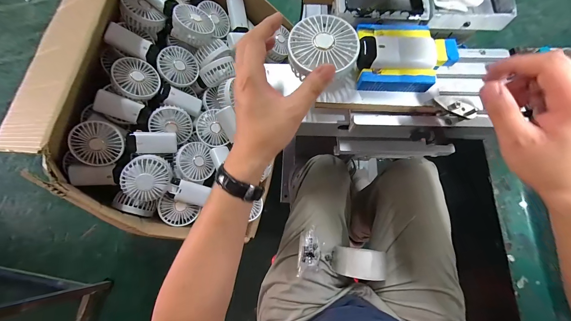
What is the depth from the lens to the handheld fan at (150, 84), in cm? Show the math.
Opposite edges: (110, 75), (201, 101)
Actual size across the view ≈ 21.5 cm
Apparent size = √((201 − 110)² + (101 − 75)²) = 95 px
Focal length ≈ 240 px
Depth = focal length × actual size / apparent size = 240 × 21.5 / 95 = 54.3 cm
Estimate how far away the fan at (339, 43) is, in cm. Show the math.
Opposite edges: (287, 47), (379, 47)
Actual size across the view ≈ 12.0 cm
Apparent size = 379 − 287 = 92 px
Depth = focal length × actual size / apparent size = 240 × 12.0 / 92 = 31.3 cm
